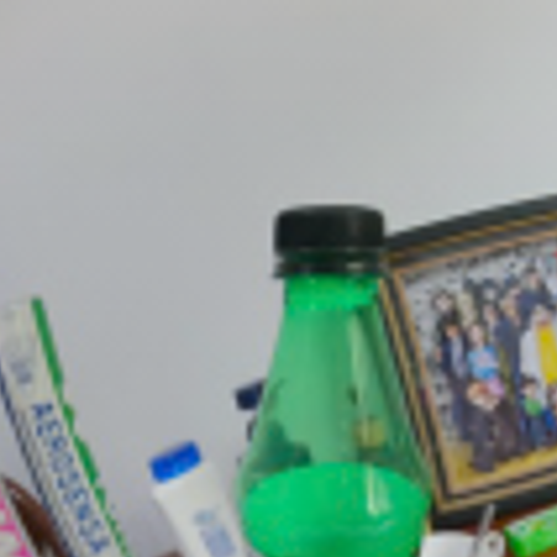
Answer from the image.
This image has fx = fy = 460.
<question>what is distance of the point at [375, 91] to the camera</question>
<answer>0.592 m</answer>
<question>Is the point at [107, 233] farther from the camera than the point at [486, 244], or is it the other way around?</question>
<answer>The point at [107, 233]</answer>
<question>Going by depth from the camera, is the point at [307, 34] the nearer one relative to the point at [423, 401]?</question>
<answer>Nope</answer>
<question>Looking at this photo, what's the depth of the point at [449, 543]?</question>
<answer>0.304 m</answer>
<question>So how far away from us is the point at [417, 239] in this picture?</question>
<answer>0.507 m</answer>
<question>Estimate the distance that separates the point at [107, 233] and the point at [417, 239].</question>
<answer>0.448 m</answer>
